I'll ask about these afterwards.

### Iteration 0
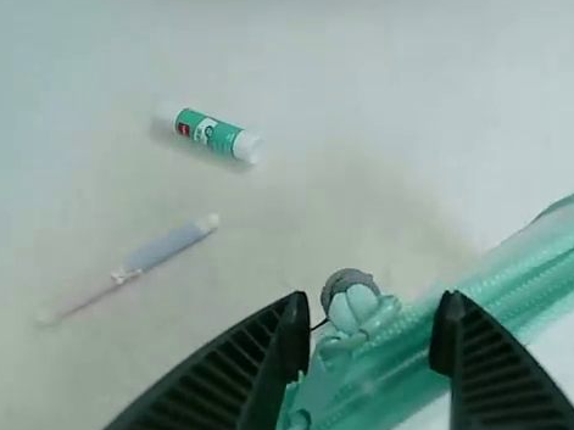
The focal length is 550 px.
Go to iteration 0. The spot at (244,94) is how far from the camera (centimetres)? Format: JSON {"result_cm": 38.7}
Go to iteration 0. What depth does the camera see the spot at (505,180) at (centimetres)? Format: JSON {"result_cm": 32.8}

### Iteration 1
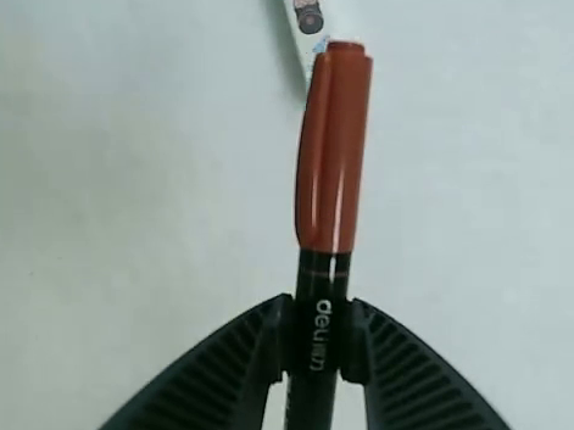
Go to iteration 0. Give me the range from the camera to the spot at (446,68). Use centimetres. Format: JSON {"result_cm": 35.3}
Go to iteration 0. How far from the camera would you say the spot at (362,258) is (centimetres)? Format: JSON {"result_cm": 34.0}
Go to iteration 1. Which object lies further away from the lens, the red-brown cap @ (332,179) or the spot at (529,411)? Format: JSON {"result": "spot at (529,411)"}
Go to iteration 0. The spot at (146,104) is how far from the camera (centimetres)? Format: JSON {"result_cm": 40.6}
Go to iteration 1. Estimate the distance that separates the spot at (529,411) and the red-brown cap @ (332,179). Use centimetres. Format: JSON {"result_cm": 17.9}
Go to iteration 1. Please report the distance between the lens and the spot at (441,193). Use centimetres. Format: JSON {"result_cm": 22.0}
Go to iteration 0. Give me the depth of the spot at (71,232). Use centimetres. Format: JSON {"result_cm": 39.6}
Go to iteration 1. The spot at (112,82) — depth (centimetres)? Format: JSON {"result_cm": 21.4}
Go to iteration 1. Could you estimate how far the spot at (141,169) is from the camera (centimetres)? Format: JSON {"result_cm": 22.0}
